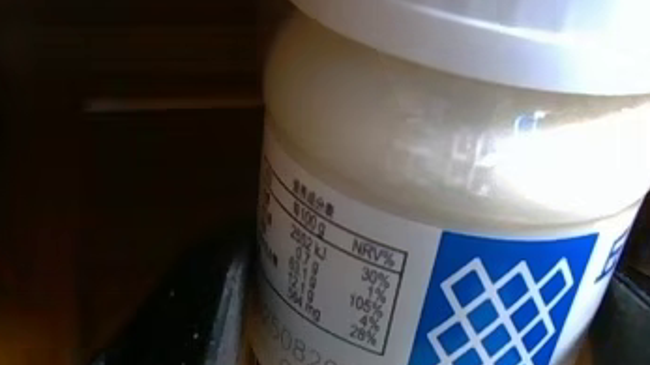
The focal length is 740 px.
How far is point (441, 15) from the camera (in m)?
0.069
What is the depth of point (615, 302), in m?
0.099
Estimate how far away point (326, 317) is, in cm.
8.9
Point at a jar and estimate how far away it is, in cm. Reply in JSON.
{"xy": [486, 38], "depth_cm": 6.9}
